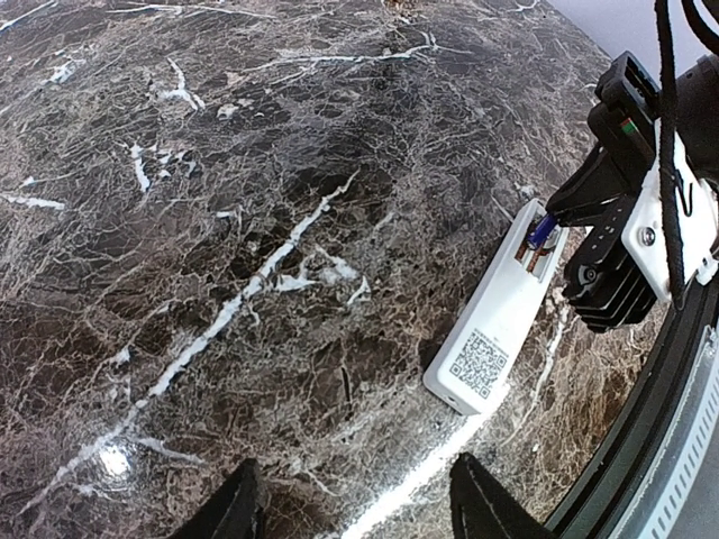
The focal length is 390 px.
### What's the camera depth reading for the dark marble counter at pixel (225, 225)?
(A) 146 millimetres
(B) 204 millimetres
B

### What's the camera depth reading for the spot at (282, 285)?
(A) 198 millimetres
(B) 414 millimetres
A

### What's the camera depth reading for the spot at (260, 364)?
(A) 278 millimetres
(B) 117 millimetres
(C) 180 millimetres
C

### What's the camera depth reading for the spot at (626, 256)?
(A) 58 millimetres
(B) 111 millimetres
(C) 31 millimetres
B

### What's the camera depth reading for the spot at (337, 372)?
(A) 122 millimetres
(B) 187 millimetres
B

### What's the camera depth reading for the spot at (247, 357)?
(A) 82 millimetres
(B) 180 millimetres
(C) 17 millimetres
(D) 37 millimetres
B

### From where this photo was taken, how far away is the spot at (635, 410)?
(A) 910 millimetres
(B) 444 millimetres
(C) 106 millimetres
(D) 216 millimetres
D

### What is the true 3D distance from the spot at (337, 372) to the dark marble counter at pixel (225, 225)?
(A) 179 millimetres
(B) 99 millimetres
B

